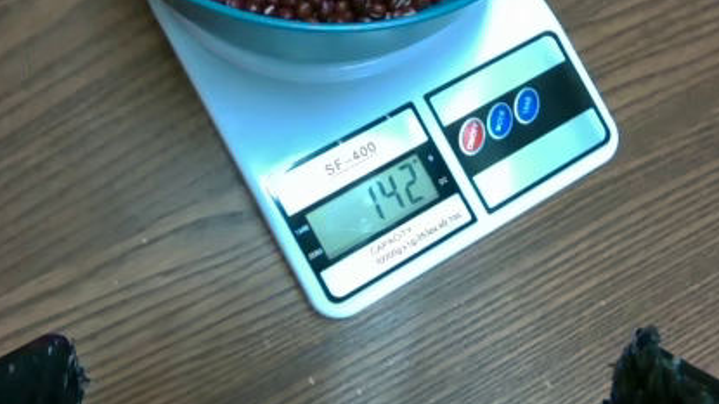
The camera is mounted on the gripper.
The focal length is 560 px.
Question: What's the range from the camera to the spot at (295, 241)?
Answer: Close to 21.7 cm.

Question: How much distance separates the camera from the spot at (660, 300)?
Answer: Around 25.0 cm.

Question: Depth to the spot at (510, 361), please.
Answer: The depth is 23.8 cm.

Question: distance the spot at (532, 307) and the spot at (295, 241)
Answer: 10.6 cm or so.

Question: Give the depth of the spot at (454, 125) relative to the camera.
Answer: The camera is 23.1 cm from the spot at (454, 125).

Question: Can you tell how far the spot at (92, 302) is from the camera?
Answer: Close to 22.3 cm.

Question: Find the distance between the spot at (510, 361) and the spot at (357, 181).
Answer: I'd say 9.9 cm.

